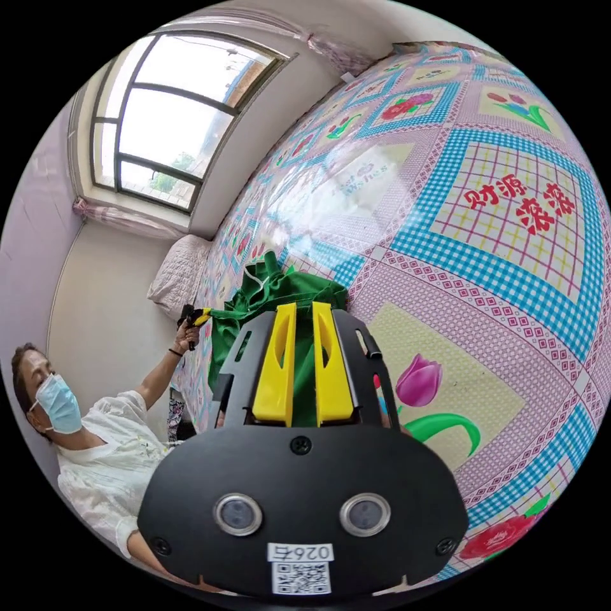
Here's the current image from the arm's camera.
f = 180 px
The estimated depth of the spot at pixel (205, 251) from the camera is 6.4 feet.
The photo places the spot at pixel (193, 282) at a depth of 6.0 feet.
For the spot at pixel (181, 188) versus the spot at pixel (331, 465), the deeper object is the spot at pixel (181, 188).
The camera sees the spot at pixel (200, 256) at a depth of 6.3 feet.
